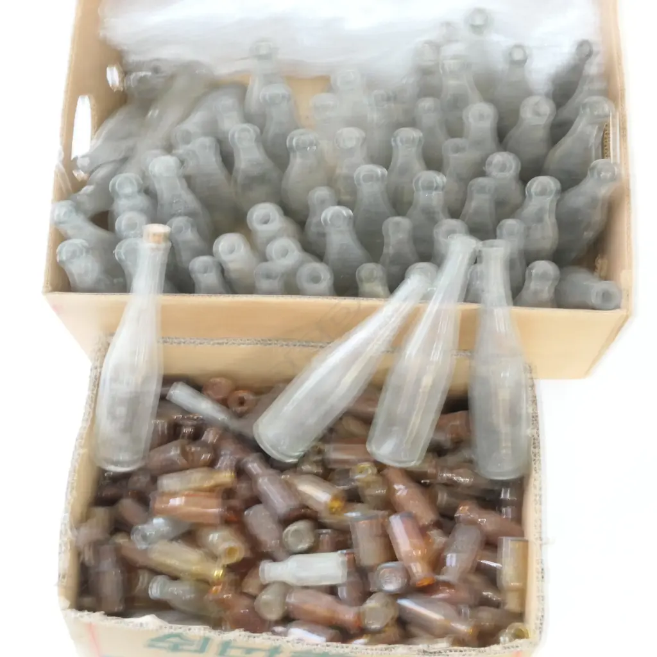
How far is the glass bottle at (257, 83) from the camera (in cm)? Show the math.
Edge pixels: (269, 41), (259, 128)
Actual size ≈ 7.7 cm
Apparent size = √((269 - 259)² + (128 - 41)²) = 88 px
Focal length ≈ 1370 px
Depth = focal length × actual size / apparent size = 1370 × 7.7 / 88 = 119.9 cm
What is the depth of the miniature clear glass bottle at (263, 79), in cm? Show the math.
Edge pixels: (270, 42), (259, 128)
Actual size ≈ 7.7 cm
Apparent size = √((270 - 259)² + (128 - 42)²) = 87 px
Depth = focal length × actual size / apparent size = 1370 × 7.7 / 87 = 121.3 cm
